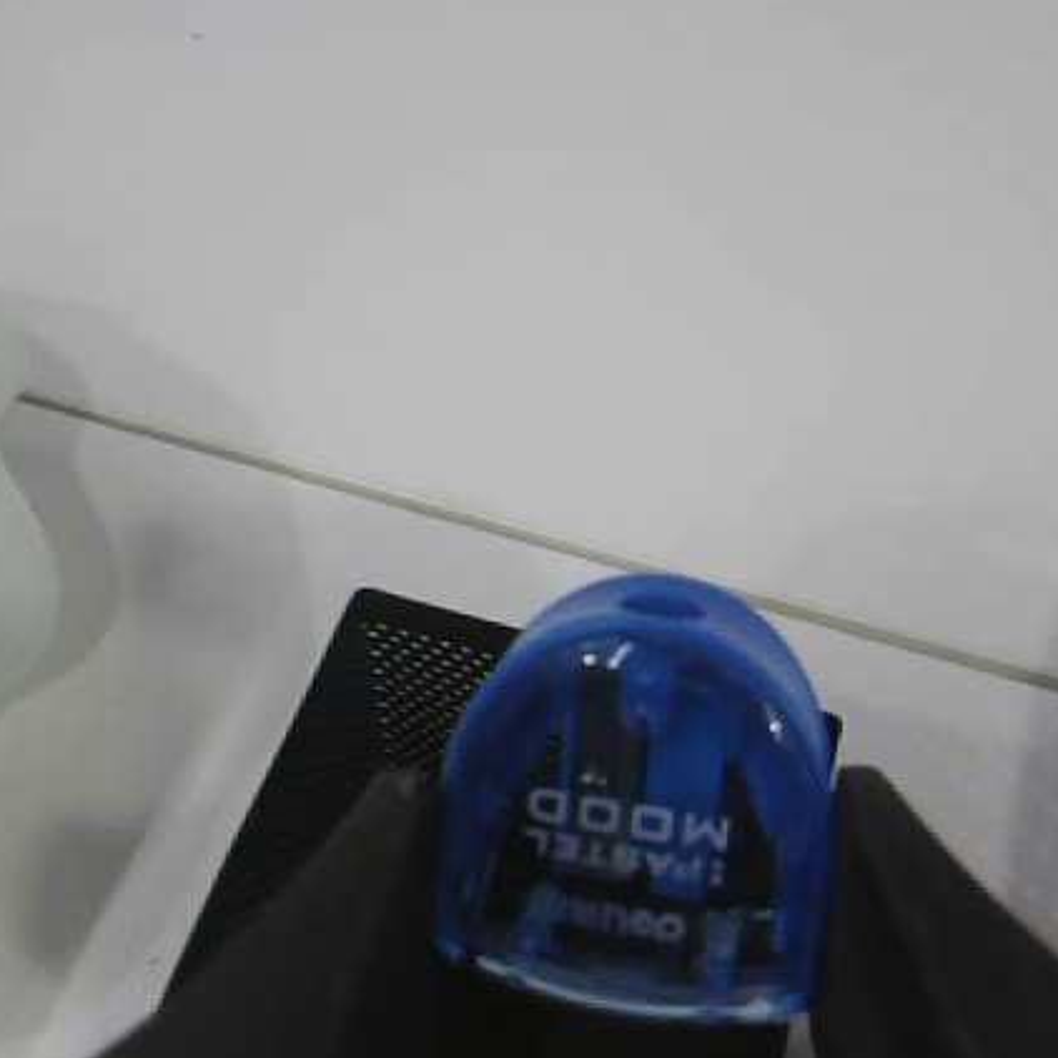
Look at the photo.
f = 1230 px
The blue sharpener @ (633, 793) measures 0.035 m across.
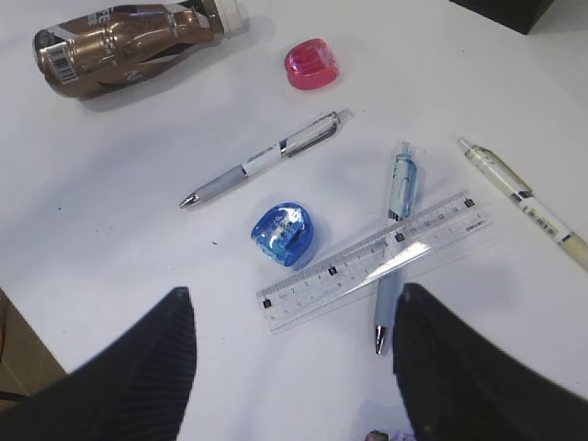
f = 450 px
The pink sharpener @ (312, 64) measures 0.040 m across.
